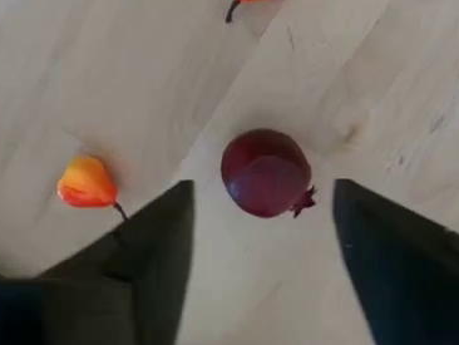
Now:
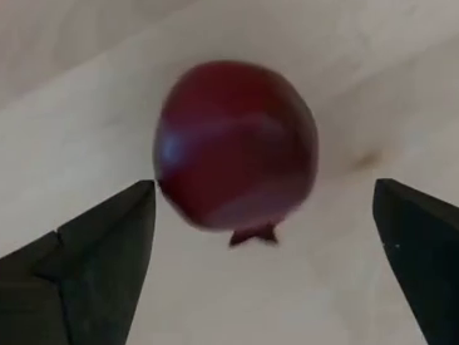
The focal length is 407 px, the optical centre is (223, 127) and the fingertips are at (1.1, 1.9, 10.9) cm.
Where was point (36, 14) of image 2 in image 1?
[153, 145]
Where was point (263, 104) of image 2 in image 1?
[260, 150]
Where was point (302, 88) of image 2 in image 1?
[295, 113]
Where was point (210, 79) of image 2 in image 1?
[234, 150]
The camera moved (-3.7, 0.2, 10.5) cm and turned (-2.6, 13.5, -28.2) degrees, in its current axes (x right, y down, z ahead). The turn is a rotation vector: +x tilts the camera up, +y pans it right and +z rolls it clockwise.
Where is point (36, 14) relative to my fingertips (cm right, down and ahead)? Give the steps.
In image 1: (153, 145)
Lens distortion: small
Without the rotation = (153, 145) rotated by (2.6, -13.5, 28.2) degrees = (56, 66)
Parallax in y = 66 - 14 = 52 px
Pixels from centre = 66 - 127 = -61 px
Depth = (focal length * move down - pixels from centre * move ahead) / parallax = (407 * 0.2 - (-61) * 10.5) / 52 = (81.4 - (-640.5)) / 52 = 721.9 / 52 = 13.9 cm
Right of the camera = (x - centre x) * depth / focal length = (36 - 223) * 13.9 / 407 = -6.4 cm
Down from the camera = (y - centre y) * depth / focal length = (14 - 127) * 13.9 / 407 = -3.9 cm
Offset = (right, down, depth) - fingertips = (-6.4, -3.9, 13.9) - (1.1, 1.9, 10.9) = (-7.5, -5.8, 3.0) cm
Is that point where the fingertips would close? no
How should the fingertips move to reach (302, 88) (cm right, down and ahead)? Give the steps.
In image 1: (295, 113)
Lens distortion: small
Without the rotation = (295, 113) rotated by (2.6, -13.5, 28.2) degrees = (205, 108)
Parallax in x = 205 - 302 = -97 px
Pixels from centre = 205 - 223 = -18 px
Depth = (focal length * move right - pixels from centre * move ahead) / parallax = (407 * (-3.7) - (-18) * 10.5) / (-97) = (-1505.9 - (-189)) / (-97) = -1316.9 / (-97) = 13.6 cm
Right of the camera = (x - centre x) * depth / focal length = (302 - 223) * 13.6 / 407 = 2.6 cm
Down from the camera = (y - centre y) * depth / focal length = (88 - 127) * 13.6 / 407 = -1.3 cm
Offset = (right, down, depth) - fingertips = (2.6, -1.3, 13.6) - (1.1, 1.9, 10.9) = (1.5, -3.2, 2.7) cm
Is that point where the fingertips would close? no
